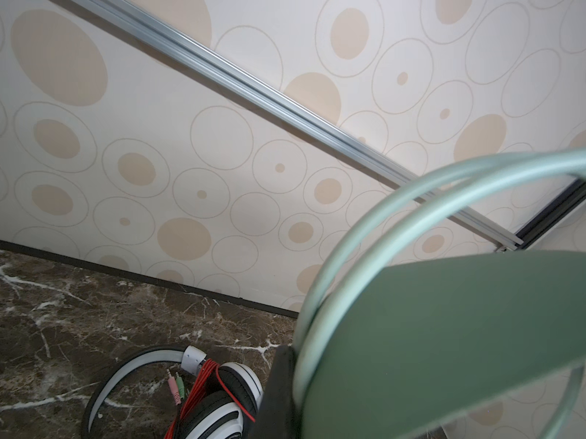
1. Verify: the spot at pixel (93, 297) has smaller depth from the camera than the spot at pixel (432, 347). Write 1 for yes and 0 for no.
0
2. I'm trying to figure out how much farther back the spot at pixel (181, 183) is than the spot at pixel (64, 411). Any idea? Tell me briefly.
5.1 inches more distance.
3. What is the depth value of the spot at pixel (281, 97)? Tell me briefly.
That's 14.5 inches.
4. Say the depth of the spot at pixel (520, 98). Tell me briefly.
About 17.5 inches.
5. Give me the range from the camera to the spot at pixel (129, 119). Tell me briefly.
Depth: 15.3 inches.
